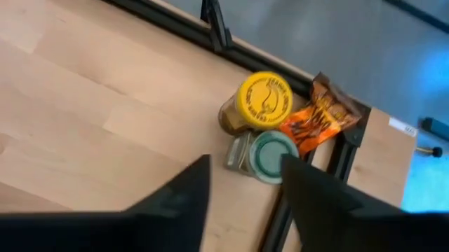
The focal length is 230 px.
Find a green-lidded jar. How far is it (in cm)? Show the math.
Pixel: (256, 150)
Edges: (254, 177), (271, 131)
Size in pixels = √((271 - 254)² + (177 - 131)²) = 49 px
Actual size ≈ 4.4 cm
Distance = focal length · actual size / size in pixels = 230 · 4.4 / 49 = 20.7 cm
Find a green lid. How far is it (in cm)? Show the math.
Pixel: (273, 144)
Edges: (256, 177), (285, 135)
Size in pixels = √((285 - 256)² + (177 - 135)²) = 51 px
Actual size ≈ 4.6 cm
Distance = focal length · actual size / size in pixels = 230 · 4.6 / 51 = 20.7 cm
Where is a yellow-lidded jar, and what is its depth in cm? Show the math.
Pixel: (256, 109)
Edges: (238, 89), (277, 126)
Size in pixels = √((277 - 238)² + (126 - 89)²) = 54 px
Actual size ≈ 4.7 cm
Distance = focal length · actual size / size in pixels = 230 · 4.7 / 54 = 20.0 cm
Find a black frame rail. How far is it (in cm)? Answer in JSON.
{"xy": [212, 38], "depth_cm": 28.6}
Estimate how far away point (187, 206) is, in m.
0.063
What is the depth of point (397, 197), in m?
0.333
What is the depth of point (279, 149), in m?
0.201
